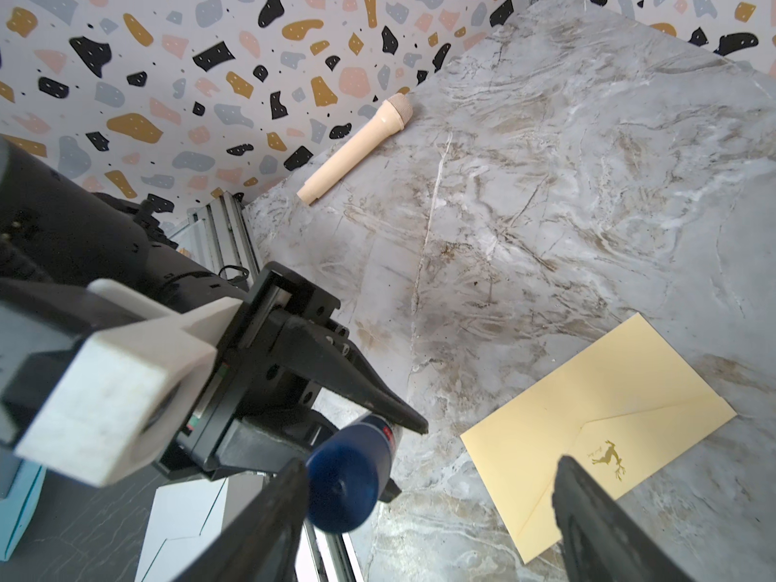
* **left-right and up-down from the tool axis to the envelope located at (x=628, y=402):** 18.7 centimetres to the right and 14.1 centimetres down
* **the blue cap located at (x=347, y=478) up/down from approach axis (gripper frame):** 0.5 centimetres down
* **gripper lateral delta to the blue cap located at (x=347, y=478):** 2.4 centimetres to the left
